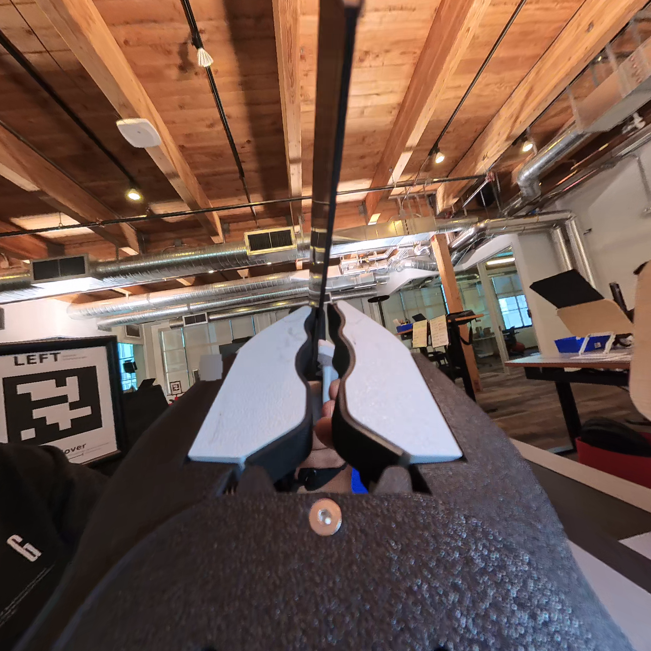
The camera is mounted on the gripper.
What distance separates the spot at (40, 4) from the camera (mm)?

1473

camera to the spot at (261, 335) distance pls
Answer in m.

0.104

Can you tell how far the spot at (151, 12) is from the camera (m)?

1.811

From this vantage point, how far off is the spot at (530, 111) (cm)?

278.8

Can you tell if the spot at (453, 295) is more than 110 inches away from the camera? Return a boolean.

true

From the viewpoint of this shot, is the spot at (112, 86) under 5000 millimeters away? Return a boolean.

true

